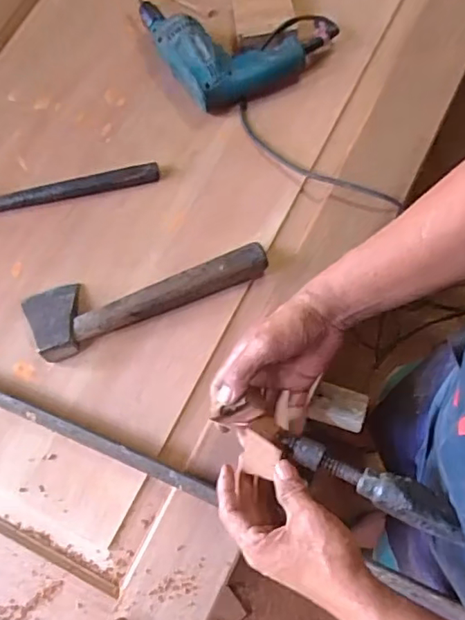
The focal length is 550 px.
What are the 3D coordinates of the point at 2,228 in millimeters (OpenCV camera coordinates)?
(-323, -107, 797)

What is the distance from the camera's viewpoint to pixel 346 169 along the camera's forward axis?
0.770 m

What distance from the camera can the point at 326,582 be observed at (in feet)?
1.332

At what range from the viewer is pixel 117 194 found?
795 millimetres

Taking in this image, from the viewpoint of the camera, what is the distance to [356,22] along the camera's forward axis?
90.0cm

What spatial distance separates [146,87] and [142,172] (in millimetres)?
150

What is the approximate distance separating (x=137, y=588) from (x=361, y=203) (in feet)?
1.813

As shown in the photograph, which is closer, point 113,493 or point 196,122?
point 113,493

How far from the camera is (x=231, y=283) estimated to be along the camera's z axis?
0.712m

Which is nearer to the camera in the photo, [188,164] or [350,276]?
[350,276]

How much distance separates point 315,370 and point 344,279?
10.1 centimetres

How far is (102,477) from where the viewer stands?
0.635m

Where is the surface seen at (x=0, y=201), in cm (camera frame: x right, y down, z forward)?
(-33.0, -14.7, 81.2)

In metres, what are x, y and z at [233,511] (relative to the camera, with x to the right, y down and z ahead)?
(0.001, 0.181, 0.470)

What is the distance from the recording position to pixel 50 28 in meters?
0.946

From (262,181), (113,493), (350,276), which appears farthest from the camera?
(262,181)

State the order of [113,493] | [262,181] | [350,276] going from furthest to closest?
[262,181]
[113,493]
[350,276]

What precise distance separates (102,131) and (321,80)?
337 mm

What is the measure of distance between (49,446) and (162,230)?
0.324 m

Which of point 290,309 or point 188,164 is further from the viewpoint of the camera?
point 188,164

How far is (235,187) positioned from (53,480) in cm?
46.4

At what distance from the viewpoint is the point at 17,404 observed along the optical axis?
0.656 m

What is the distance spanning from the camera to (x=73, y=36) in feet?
3.061
